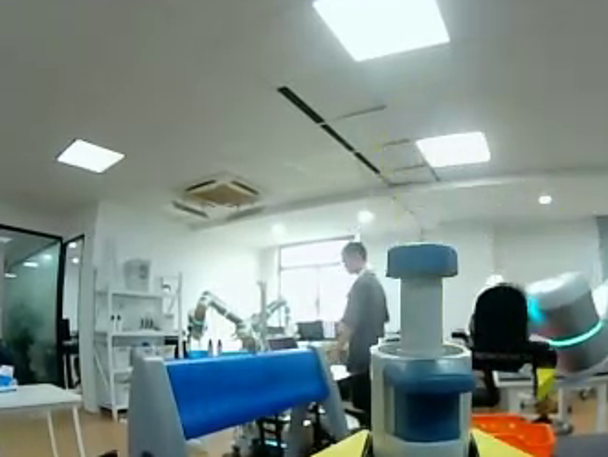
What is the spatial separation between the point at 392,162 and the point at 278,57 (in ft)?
6.09

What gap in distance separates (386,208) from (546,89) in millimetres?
2756

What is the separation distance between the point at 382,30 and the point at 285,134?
5.007ft

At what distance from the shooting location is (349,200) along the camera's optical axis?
465.0 cm

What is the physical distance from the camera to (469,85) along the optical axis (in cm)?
244.1

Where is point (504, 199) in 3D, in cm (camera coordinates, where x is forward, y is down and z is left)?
(422.6, -40.8, -235.4)

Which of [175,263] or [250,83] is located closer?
[250,83]

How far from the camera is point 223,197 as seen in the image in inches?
185.89

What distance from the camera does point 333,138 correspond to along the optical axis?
3368 millimetres

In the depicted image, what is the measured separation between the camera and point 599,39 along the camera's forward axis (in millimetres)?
1652

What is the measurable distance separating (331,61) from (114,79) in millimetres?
1526

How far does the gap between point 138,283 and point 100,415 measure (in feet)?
5.48

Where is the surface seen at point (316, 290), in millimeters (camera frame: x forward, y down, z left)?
(6223, 996, -200)

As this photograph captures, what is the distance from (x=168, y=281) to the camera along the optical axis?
507.8cm

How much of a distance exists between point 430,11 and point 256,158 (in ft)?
7.64

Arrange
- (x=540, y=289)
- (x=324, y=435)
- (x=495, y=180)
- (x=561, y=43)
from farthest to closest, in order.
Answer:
1. (x=495, y=180)
2. (x=324, y=435)
3. (x=561, y=43)
4. (x=540, y=289)

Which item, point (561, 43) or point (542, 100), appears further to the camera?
point (542, 100)

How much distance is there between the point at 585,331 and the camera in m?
0.46

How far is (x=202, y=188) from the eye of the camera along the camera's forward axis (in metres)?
4.43

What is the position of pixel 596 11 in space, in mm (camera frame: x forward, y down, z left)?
(1465, -1308, -1443)

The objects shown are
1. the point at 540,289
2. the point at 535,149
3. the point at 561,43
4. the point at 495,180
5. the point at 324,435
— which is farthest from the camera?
the point at 495,180

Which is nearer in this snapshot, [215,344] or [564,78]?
[564,78]

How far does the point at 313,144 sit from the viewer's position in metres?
3.48
